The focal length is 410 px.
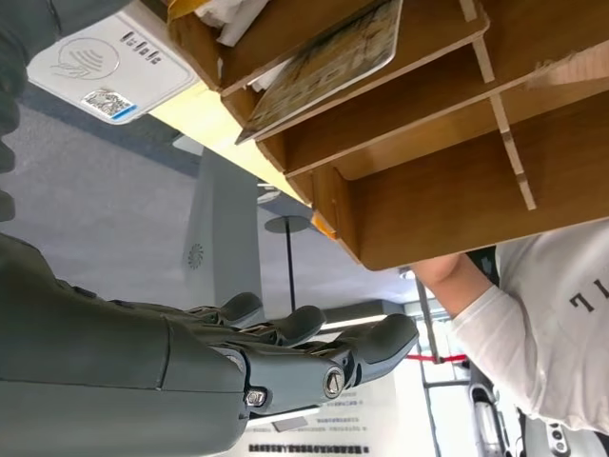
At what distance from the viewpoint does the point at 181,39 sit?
0.16 meters

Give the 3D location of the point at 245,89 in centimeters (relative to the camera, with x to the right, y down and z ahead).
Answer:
(-2.8, -6.5, 19.2)

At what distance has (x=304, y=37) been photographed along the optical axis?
15.8 cm

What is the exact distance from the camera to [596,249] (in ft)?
2.20

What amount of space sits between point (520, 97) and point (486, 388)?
1.80 meters

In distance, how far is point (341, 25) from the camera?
6.05 inches

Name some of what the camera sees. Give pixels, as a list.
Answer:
- white card reader [110, 67]

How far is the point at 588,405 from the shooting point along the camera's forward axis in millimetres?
639

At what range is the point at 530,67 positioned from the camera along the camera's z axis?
6.16 inches

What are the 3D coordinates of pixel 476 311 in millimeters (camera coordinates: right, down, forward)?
(291, 142, 704)

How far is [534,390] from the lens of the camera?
0.68 meters

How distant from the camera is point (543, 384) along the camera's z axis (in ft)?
2.22
